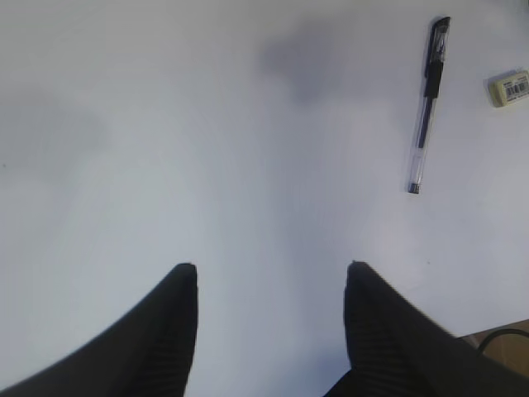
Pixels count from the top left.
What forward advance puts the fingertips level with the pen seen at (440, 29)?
10.6 in.
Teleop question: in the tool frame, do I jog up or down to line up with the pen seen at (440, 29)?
Up.
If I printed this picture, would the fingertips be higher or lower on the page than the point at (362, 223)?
Lower.
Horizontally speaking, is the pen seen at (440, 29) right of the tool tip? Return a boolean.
True
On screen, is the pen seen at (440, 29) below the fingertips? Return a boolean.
False.
